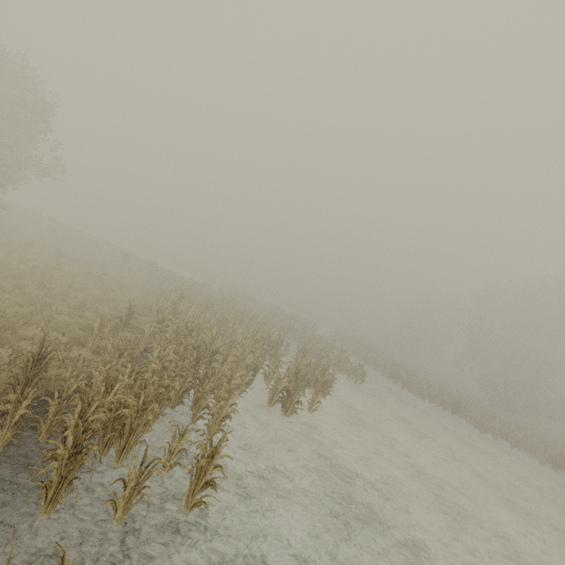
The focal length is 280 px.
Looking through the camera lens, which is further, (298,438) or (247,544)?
(298,438)

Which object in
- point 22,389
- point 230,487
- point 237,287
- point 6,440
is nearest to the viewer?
point 6,440

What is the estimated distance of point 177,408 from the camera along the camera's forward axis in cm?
910

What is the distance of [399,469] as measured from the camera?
11812 mm

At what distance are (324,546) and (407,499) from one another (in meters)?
5.03

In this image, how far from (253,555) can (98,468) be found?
359cm

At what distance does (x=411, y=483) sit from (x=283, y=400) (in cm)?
588

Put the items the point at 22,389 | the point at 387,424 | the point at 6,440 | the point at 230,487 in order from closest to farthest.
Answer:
the point at 6,440, the point at 22,389, the point at 230,487, the point at 387,424

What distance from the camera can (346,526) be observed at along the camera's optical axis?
24.2ft

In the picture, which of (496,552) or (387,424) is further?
(387,424)

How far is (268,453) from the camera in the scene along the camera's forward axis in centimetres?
899

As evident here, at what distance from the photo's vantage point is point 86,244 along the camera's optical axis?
102ft

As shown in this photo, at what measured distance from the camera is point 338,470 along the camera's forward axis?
9812 mm

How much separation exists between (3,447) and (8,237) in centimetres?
2164

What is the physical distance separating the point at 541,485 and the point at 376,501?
1621cm

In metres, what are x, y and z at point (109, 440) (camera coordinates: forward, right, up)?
(6.10, -3.73, -3.42)

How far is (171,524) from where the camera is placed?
5.39 m

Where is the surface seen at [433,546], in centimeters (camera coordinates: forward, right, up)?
(806, 430, -755)

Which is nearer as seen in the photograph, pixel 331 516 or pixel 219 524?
pixel 219 524

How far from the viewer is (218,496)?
6508 millimetres

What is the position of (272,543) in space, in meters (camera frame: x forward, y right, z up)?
(5.97, -0.21, -5.52)
